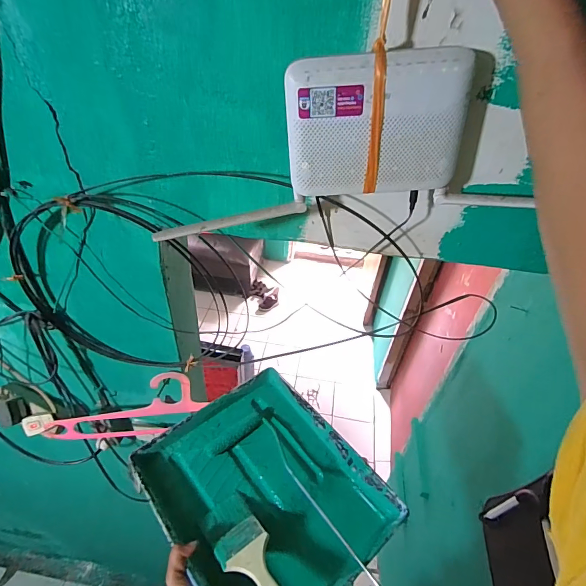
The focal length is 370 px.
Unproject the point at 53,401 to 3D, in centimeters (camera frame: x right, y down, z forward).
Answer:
(-51.0, 23.2, 77.6)

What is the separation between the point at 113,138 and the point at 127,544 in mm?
2184

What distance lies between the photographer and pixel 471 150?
413mm

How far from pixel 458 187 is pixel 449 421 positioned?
1226 mm

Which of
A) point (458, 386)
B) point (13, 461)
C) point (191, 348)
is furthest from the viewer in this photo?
point (13, 461)

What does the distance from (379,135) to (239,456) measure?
52.7cm

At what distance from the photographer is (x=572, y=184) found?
0.227m

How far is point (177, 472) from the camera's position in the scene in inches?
23.21

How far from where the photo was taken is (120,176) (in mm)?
488

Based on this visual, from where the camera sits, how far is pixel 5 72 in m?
0.426

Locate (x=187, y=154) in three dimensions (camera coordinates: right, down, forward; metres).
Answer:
(-0.127, -0.165, 0.459)

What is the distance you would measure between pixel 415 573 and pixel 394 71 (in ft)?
5.894

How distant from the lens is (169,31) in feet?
1.264

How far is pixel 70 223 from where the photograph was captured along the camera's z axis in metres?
0.528

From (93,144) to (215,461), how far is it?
19.62 inches

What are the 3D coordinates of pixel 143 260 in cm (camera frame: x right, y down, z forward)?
(-22.7, -4.8, 56.8)

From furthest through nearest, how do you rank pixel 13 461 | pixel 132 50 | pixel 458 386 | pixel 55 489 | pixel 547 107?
1. pixel 55 489
2. pixel 13 461
3. pixel 458 386
4. pixel 132 50
5. pixel 547 107

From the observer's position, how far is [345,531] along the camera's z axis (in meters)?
0.561

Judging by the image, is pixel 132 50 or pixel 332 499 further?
pixel 332 499

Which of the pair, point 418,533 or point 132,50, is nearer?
point 132,50

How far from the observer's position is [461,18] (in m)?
0.347

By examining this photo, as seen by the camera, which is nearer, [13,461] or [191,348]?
[191,348]

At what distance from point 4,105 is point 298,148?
36.0 cm
